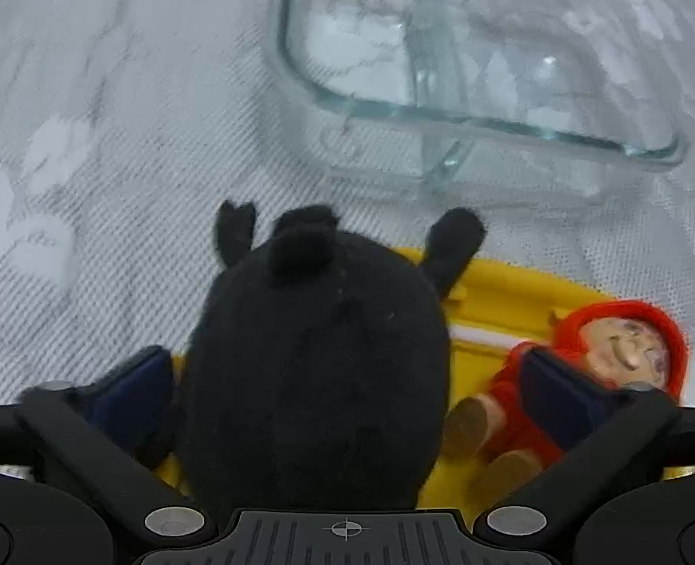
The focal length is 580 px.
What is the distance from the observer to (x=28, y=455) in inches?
3.37

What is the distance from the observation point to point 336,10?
28.9 cm

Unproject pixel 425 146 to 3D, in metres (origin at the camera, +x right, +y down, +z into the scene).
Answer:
(0.035, -0.060, 0.252)

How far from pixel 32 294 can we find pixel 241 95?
0.415ft

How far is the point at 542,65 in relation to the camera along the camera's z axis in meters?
0.31

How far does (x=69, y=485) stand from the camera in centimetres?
7.5

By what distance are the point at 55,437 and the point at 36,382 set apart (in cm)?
10.7

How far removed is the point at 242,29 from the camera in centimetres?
26.6

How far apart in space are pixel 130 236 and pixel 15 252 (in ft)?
0.15

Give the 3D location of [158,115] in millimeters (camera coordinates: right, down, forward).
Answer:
(-80, -70, 230)

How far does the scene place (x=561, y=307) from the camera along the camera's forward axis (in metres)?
0.22

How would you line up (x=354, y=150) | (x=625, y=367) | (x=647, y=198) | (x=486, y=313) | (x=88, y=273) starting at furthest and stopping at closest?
1. (x=647, y=198)
2. (x=354, y=150)
3. (x=486, y=313)
4. (x=88, y=273)
5. (x=625, y=367)

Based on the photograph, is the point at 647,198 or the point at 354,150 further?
the point at 647,198

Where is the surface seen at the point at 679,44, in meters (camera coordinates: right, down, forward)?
(0.260, -0.177, 0.371)

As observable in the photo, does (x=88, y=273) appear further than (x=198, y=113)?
No

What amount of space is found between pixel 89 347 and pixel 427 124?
139 mm

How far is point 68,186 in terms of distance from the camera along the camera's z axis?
8.03 inches

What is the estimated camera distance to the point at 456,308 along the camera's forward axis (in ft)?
0.70

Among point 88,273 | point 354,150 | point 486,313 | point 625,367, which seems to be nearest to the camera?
point 625,367

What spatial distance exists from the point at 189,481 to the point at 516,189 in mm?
197

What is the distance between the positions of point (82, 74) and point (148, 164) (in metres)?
0.06

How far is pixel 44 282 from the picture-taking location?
0.18 metres

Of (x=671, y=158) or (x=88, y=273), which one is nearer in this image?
(x=88, y=273)
